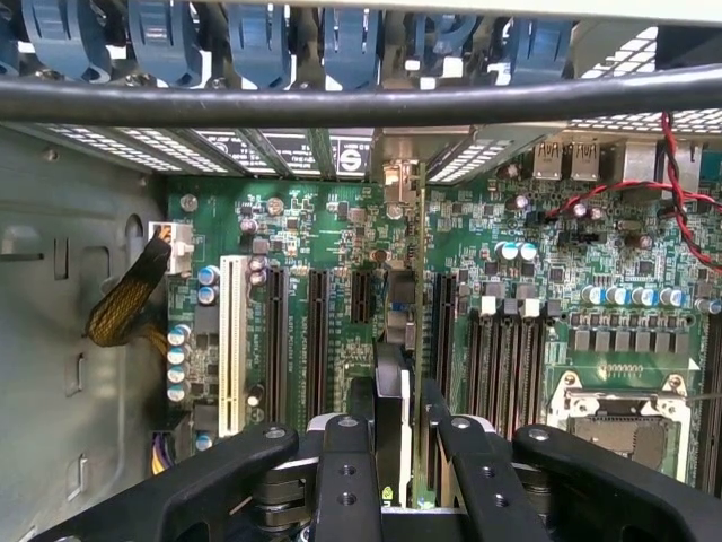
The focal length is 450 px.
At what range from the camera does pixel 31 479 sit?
0.140 m

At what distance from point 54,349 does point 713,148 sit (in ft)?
0.922

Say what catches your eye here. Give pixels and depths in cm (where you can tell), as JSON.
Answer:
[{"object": "motherboard", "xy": [530, 271], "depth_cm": 22.2}, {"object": "gpu", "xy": [389, 365]}, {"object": "processor socket", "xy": [615, 411], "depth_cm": 22.6}]

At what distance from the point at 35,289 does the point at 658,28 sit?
0.589 ft

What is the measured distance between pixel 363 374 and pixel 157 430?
0.099m

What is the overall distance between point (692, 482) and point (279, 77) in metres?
0.280

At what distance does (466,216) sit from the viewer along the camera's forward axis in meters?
0.220

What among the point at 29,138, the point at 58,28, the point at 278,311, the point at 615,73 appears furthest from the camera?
the point at 278,311

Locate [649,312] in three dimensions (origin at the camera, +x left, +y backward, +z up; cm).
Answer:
(-14.8, -22.5, -1.8)

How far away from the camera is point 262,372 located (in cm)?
22.2

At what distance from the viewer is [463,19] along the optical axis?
9.4 centimetres

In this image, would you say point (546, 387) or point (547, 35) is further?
point (546, 387)

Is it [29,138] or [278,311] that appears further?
[278,311]

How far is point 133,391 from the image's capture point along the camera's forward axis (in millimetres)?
204

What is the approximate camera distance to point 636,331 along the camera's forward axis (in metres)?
0.224

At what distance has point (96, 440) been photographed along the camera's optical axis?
176mm

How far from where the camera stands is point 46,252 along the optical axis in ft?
0.471

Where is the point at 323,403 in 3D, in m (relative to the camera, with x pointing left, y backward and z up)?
(0.018, -0.221, -0.063)
